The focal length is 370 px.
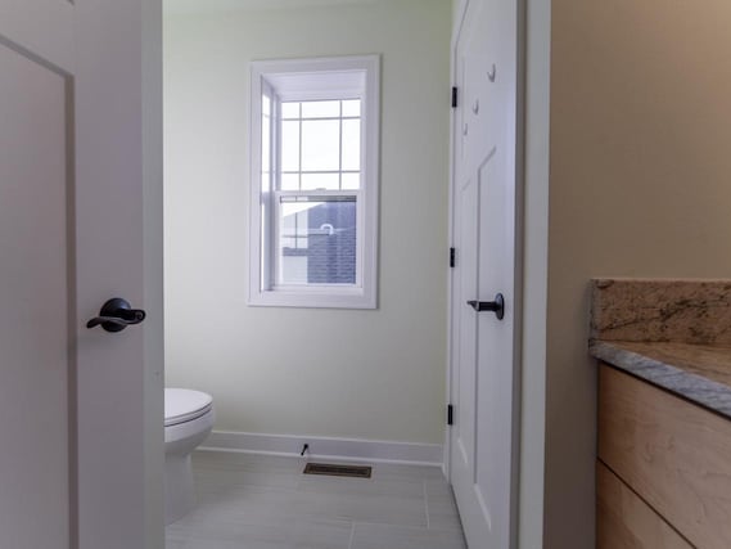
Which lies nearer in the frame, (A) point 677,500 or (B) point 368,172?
(A) point 677,500

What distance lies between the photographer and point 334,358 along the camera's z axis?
2020 mm

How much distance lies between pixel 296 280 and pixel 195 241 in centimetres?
62

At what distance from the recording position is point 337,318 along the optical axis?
202cm

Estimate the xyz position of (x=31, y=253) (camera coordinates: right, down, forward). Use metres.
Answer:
(-0.47, -0.03, 0.52)

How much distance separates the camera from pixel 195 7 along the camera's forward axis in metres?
2.02

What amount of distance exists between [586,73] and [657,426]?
1.95 feet

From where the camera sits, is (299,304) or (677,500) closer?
(677,500)

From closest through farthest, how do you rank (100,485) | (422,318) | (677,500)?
(677,500) → (100,485) → (422,318)

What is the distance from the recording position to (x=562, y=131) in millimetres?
666

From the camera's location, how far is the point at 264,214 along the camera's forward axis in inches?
83.5

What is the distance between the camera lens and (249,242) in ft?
6.85

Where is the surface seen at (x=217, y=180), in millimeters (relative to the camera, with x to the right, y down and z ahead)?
(-846, -537, 2102)

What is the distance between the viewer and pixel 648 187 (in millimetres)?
656

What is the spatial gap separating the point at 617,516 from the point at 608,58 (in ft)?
2.59

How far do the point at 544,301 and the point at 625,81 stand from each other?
42 centimetres

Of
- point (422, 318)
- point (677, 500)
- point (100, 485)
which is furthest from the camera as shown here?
point (422, 318)

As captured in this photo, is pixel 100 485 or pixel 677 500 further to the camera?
pixel 100 485

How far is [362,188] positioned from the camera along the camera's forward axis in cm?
201

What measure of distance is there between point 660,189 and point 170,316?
2267 millimetres

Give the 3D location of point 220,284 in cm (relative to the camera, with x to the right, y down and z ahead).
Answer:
(-84, 6, 211)

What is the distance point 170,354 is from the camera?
7.00 ft

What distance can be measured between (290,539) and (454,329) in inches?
42.6
